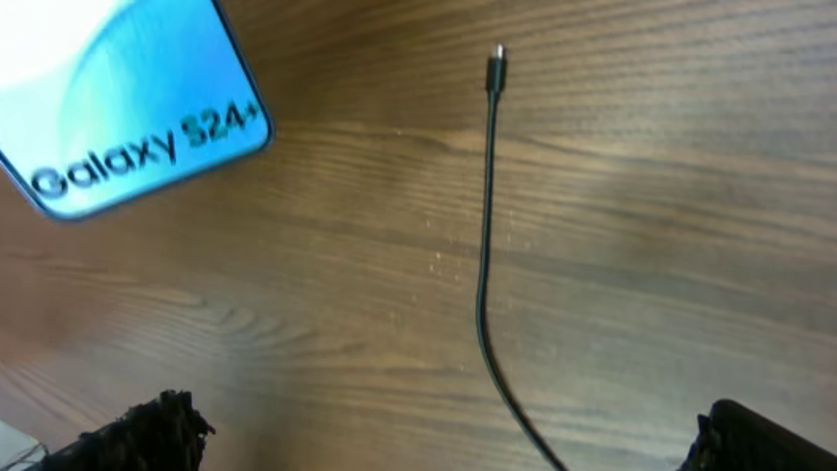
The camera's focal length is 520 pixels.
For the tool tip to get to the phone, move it 103 mm to the left, 46 mm up and 80 mm forward.
